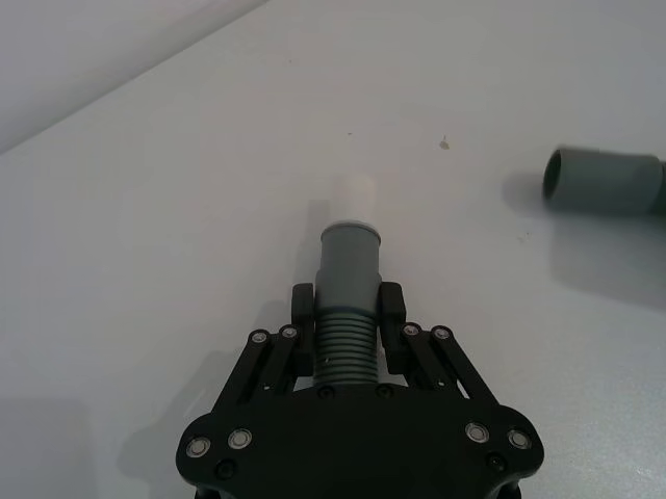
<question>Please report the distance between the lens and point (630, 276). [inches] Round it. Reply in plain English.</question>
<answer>Point (630, 276) sits 8 inches from the camera.</answer>
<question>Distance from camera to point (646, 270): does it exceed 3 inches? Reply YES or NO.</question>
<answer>YES.</answer>
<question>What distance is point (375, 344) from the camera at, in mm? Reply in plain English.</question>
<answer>Relative to the camera, point (375, 344) sits at a depth of 151 millimeters.</answer>
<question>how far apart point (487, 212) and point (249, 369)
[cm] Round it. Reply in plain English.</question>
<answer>A straight line from point (487, 212) to point (249, 369) would be 13 centimeters long.</answer>
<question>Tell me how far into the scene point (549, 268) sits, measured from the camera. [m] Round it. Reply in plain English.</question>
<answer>Point (549, 268) appears at a camera distance of 0.19 meters.</answer>
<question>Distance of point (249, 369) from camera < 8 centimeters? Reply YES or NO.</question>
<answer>NO.</answer>
